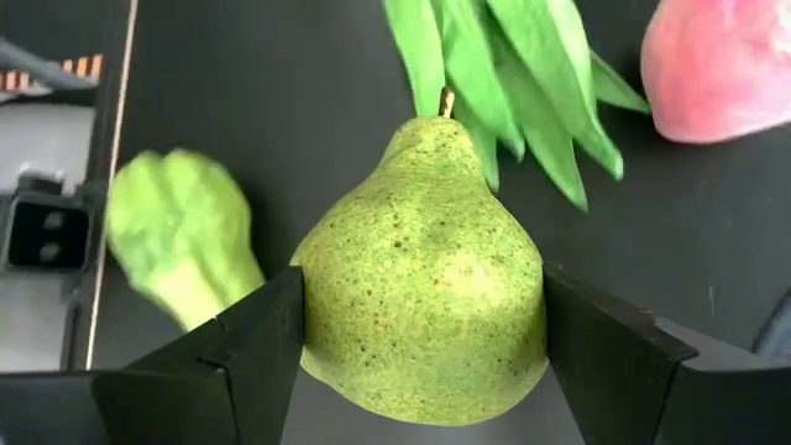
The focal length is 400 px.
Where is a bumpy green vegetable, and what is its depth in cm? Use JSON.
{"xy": [177, 204], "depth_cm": 18.6}
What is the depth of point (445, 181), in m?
0.10
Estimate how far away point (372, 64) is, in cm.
23.2
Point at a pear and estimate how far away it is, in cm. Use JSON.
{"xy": [418, 258], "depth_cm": 8.7}
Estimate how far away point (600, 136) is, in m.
0.17
